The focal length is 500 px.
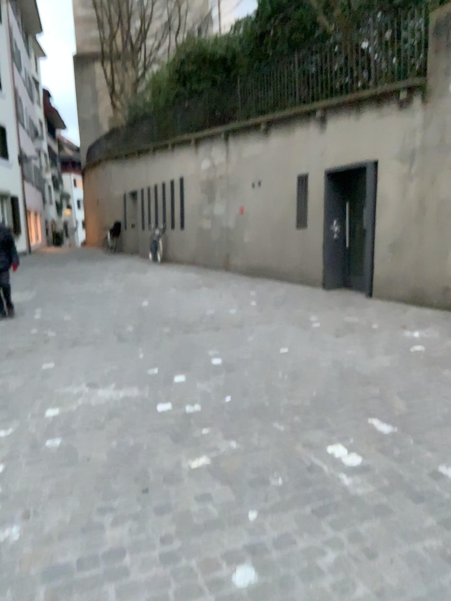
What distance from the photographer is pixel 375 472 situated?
246 centimetres

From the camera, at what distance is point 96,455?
2.88m

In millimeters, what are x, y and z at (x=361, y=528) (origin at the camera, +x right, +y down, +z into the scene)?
(555, 948, 2027)

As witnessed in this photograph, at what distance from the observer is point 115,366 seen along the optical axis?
464 centimetres

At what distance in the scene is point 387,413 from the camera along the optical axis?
3172 mm

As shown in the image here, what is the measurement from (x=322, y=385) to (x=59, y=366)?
2505 millimetres

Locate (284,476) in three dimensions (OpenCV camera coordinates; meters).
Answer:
(0.30, 0.90, 2.48)

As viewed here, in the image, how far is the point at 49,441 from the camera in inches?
123

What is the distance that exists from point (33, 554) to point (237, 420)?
151cm

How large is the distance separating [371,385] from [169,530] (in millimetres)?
2115

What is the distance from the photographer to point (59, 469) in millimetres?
2738

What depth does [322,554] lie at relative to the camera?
1.89 meters

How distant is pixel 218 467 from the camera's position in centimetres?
263

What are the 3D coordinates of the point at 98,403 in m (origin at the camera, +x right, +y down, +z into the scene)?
(-0.93, 0.81, 3.71)

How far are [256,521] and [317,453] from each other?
2.30ft

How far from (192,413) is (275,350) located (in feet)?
5.05

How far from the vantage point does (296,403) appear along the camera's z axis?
346 cm
